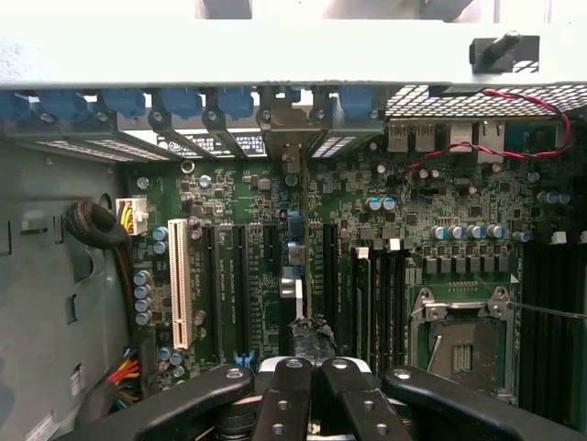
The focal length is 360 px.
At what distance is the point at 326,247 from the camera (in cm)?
24.8

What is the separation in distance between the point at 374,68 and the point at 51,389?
197mm

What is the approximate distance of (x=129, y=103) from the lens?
0.408 feet

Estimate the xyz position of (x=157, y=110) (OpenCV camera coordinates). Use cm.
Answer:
(-5.1, -4.3, 13.5)

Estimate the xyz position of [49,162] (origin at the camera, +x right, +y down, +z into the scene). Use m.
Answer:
(-0.117, -0.030, 0.171)

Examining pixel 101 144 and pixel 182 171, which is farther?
pixel 182 171

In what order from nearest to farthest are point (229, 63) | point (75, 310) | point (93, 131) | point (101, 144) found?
point (229, 63)
point (93, 131)
point (101, 144)
point (75, 310)

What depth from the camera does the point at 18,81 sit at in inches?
3.68

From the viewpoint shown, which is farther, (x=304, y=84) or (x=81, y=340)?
(x=81, y=340)

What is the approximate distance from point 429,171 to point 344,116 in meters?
0.13

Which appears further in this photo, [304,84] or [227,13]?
[227,13]

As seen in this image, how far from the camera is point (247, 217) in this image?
0.813 feet

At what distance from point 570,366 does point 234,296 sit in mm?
251

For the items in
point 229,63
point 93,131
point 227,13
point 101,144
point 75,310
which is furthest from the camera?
point 227,13

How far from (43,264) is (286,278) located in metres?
0.12

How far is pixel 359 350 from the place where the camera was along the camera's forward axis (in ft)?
0.82

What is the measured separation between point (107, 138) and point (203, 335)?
6.12 inches

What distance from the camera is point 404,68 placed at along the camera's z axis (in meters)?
0.10

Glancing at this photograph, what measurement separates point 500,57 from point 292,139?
0.08 metres

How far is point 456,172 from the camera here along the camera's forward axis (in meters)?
0.25

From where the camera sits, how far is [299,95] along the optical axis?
0.444 ft

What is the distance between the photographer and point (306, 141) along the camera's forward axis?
0.572ft

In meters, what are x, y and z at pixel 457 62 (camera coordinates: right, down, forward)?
(0.045, -0.044, 0.097)
